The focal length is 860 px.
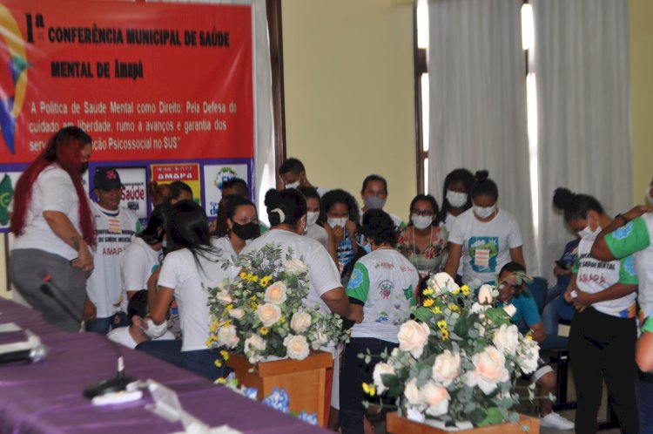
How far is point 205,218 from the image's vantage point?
12.4 ft

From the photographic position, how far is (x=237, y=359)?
3561 mm

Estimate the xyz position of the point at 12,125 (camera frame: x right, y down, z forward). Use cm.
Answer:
(-222, -64, 609)

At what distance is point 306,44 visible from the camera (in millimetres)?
7137

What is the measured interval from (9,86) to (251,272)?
3.36m

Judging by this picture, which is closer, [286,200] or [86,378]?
[86,378]

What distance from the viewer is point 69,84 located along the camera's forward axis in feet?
20.5

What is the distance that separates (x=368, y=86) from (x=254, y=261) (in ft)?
13.4

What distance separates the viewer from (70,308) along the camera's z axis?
4.40m

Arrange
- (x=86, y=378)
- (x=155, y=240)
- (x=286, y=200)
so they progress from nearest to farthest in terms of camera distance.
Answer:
(x=86, y=378) → (x=286, y=200) → (x=155, y=240)

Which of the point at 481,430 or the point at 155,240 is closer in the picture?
the point at 481,430

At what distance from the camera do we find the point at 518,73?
24.2 ft

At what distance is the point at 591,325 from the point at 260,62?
12.0 ft

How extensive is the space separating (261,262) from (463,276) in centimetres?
239

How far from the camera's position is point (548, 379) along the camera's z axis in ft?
16.6

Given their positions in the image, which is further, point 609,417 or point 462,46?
point 462,46

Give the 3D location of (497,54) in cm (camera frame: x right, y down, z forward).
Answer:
(147, -139, 739)

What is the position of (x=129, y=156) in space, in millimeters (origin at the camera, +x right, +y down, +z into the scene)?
(-1477, -453, 6465)

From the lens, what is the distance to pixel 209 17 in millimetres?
6660

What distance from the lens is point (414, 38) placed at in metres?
7.56

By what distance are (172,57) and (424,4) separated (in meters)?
2.33

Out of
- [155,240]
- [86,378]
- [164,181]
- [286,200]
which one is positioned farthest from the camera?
[164,181]

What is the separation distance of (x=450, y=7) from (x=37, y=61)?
3440 mm
